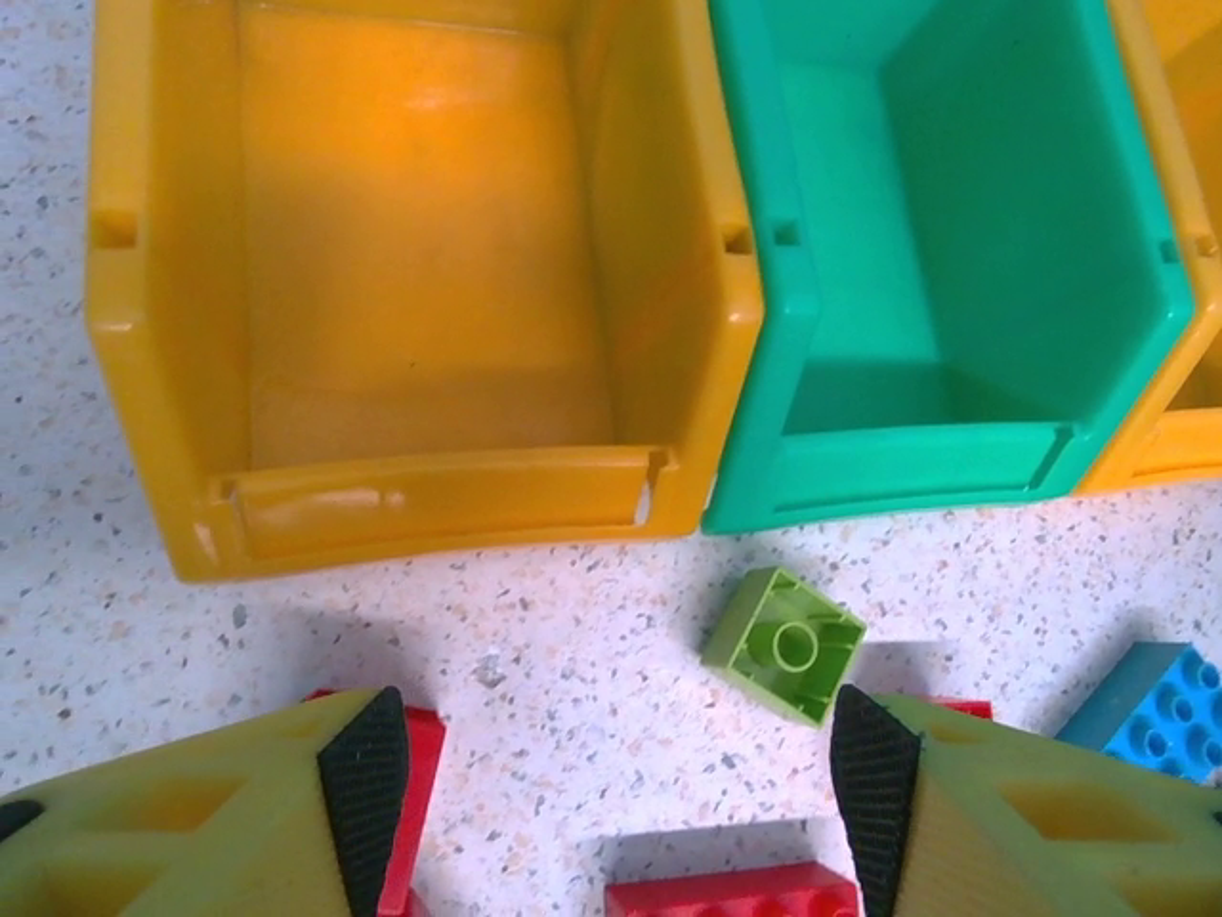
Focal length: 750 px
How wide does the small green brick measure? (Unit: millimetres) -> 36 mm
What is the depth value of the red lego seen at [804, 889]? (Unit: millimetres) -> 191 mm
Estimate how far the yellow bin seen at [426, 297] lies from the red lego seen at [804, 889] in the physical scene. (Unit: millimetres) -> 189 mm
